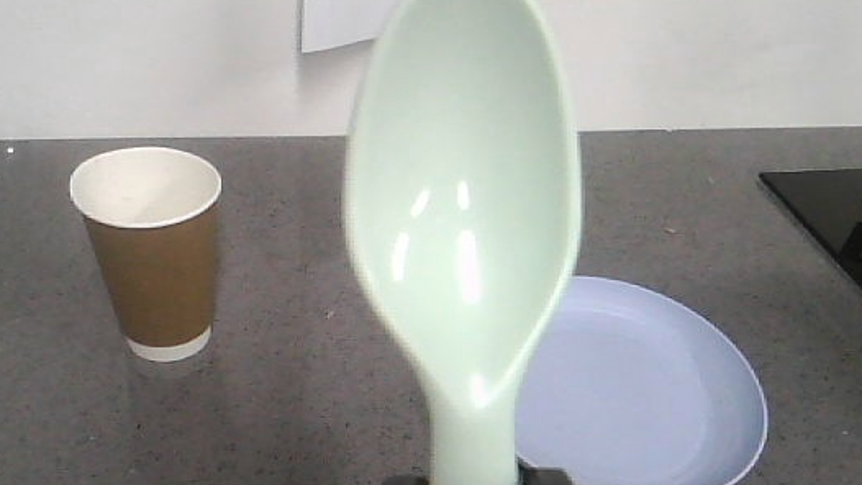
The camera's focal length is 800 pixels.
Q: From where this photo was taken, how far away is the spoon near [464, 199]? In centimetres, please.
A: 13.9 centimetres or so.
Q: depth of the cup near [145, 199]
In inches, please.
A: I'd estimate 20.2 inches.
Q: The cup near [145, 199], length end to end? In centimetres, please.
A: Looks like 13.3 centimetres.
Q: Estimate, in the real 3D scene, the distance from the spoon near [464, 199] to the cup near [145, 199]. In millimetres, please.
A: It comes to 430 millimetres.
